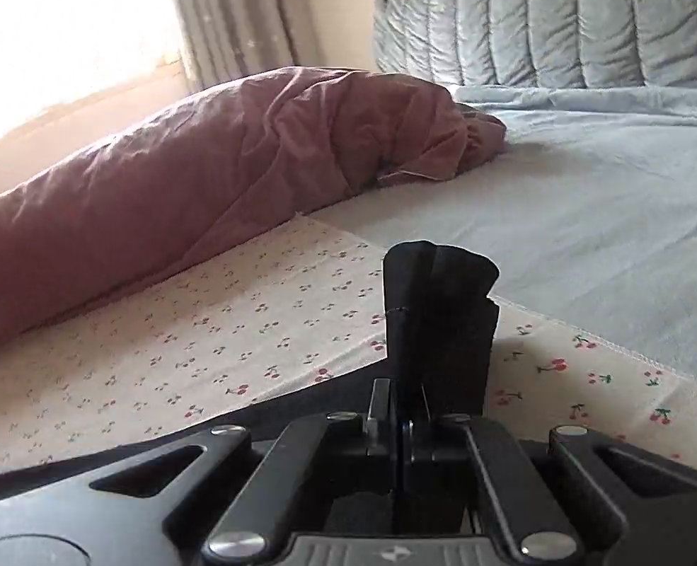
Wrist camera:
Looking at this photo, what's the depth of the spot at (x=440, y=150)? Estimated at 725 mm.
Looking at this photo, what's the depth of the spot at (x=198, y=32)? Estimated at 2180 mm.
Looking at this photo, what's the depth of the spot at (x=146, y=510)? Estimated at 64 mm.
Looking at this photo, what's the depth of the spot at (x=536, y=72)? Estimated at 971 mm.
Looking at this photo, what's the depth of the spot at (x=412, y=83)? Estimated at 764 mm.
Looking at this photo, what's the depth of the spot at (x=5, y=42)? Estimated at 2029 mm.
